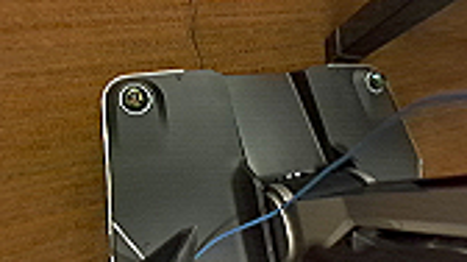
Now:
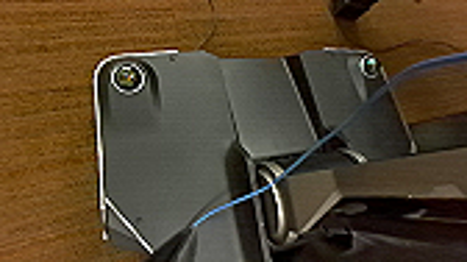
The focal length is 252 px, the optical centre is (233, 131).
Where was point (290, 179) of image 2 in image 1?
[299, 205]
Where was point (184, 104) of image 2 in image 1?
[191, 125]
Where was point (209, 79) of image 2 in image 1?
[216, 99]
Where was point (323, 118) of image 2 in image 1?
[329, 133]
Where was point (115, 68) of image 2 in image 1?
[123, 88]
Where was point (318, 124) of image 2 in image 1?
[323, 139]
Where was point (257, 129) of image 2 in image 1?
[263, 148]
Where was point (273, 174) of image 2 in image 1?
[282, 197]
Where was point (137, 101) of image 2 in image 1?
[144, 123]
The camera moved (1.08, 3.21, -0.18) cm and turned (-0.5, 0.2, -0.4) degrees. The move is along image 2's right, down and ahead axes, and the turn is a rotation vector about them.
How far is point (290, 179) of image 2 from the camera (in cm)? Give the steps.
In image 1: (299, 205)
Lens distortion: small
Without the rotation = (299, 205) rotated by (0.5, -0.2, 0.4) degrees = (297, 203)
Parallax in y = 203 - 179 = 24 px
Pixels from centre = 203 - 131 = 72 px
Depth = (focal length * move down - pixels from centre * move ahead) / parallax = (252 * 3.21 - 72 * (-0.18)) / 24 = (808.92 - (-12.96)) / 24 = 821.88 / 24 = 34.2 cm
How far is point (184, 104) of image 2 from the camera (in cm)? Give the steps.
In image 1: (191, 125)
Lens distortion: small
Without the rotation = (191, 125) rotated by (0.5, -0.2, 0.4) degrees = (190, 122)
Parallax in y = 122 - 104 = 18 px
Pixels from centre = 122 - 131 = -9 px
Depth = (focal length * move down - pixels from centre * move ahead) / parallax = (252 * 3.21 - (-9) * (-0.18)) / 18 = (808.92 - 1.62) / 18 = 807.3 / 18 = 44.8 cm
